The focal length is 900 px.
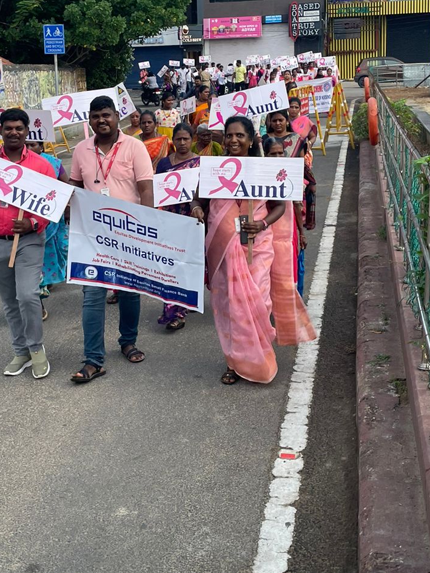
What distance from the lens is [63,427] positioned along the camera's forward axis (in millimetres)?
5248

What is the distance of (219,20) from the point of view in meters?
58.3

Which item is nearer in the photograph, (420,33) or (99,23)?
(99,23)

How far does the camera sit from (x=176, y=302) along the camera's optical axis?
235 inches

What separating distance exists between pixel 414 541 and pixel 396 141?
6.32 m

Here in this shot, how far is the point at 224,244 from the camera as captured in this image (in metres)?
5.97

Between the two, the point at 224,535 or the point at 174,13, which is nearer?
the point at 224,535

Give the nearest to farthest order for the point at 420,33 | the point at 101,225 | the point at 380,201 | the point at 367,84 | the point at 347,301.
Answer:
1. the point at 101,225
2. the point at 347,301
3. the point at 380,201
4. the point at 367,84
5. the point at 420,33

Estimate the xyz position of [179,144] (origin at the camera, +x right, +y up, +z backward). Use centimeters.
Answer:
(-28, 113, -707)

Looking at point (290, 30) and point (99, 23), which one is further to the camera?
point (290, 30)

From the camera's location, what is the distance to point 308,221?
302 inches

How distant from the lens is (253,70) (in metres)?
36.5

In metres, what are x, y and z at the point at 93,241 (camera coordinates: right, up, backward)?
(-0.81, 0.30, -5.99)

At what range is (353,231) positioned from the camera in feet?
36.4

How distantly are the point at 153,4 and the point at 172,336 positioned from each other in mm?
29134

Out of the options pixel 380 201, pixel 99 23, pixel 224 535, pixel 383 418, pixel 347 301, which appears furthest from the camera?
pixel 99 23

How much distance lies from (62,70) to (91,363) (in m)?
28.8

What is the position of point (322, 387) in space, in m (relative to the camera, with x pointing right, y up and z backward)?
(0.70, -0.65, -5.90)

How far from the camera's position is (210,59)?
59021 millimetres

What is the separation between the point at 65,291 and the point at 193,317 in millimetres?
1653

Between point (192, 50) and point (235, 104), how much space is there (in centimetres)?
5230

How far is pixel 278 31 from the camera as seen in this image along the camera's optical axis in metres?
58.5

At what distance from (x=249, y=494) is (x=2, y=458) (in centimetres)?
138
